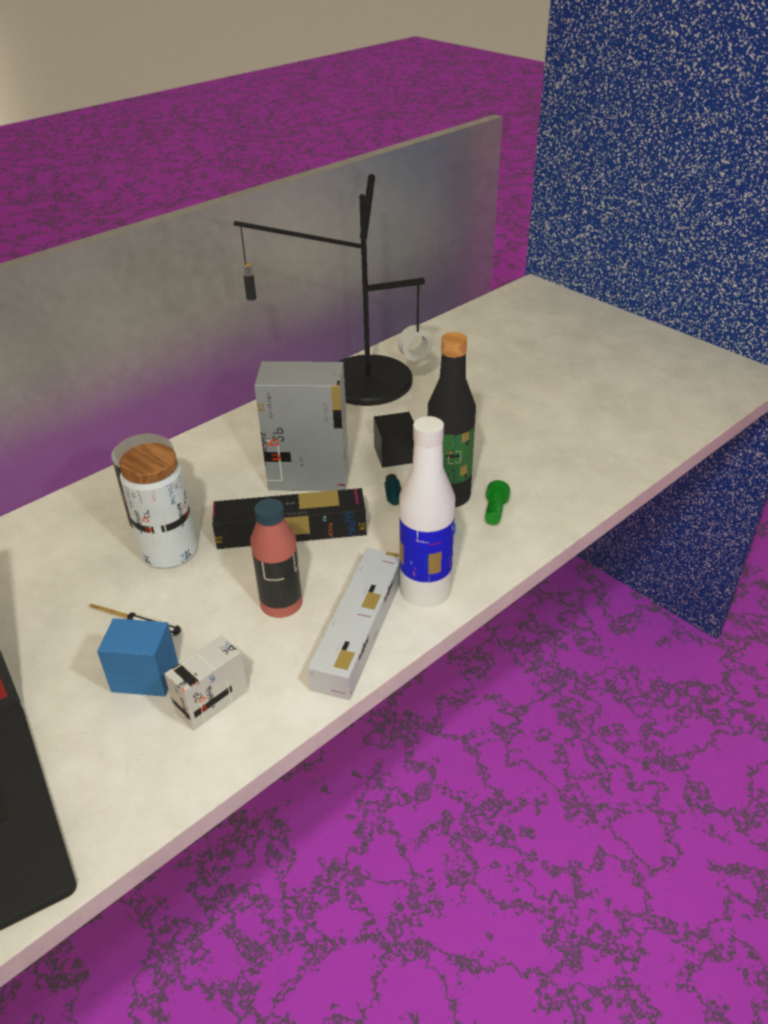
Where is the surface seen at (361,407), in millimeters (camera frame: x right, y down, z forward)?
(-34, -160, 1311)

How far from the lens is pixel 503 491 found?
1106 mm

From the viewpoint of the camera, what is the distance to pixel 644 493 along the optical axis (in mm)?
1148

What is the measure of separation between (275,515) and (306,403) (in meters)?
0.221

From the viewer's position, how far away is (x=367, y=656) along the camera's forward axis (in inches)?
36.19

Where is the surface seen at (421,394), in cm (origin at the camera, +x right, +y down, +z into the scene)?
(5.9, -18.3, 133.7)

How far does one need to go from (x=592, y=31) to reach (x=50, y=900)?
1.399 meters

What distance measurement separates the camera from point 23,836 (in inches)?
29.85

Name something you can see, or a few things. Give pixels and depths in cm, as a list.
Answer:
- block [137, 656]: 85.2 cm
- bottle [455, 415]: 103.1 cm

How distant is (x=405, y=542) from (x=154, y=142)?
4.148 meters

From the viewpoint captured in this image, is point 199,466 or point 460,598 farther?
point 199,466

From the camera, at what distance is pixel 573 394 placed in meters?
1.330

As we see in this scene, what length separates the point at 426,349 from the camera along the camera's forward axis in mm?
1273

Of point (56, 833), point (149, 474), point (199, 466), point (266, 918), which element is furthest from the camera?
point (266, 918)

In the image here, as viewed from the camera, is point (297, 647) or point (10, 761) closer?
point (10, 761)

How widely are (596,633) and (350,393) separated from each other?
785 mm

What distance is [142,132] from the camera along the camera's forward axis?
14.903ft

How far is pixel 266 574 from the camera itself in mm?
932
